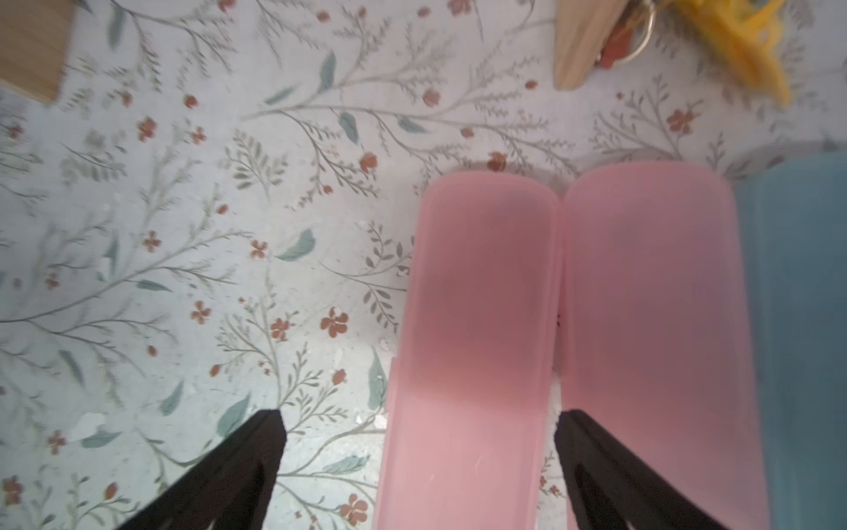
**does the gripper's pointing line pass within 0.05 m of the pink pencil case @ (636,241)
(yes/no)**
No

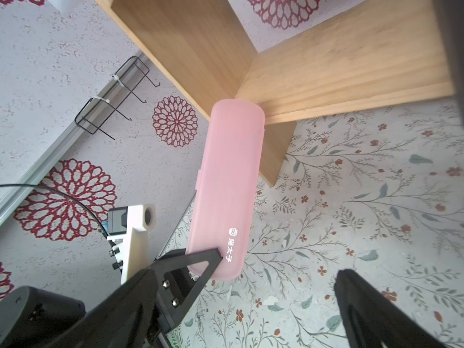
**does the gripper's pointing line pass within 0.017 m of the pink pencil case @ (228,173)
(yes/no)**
No

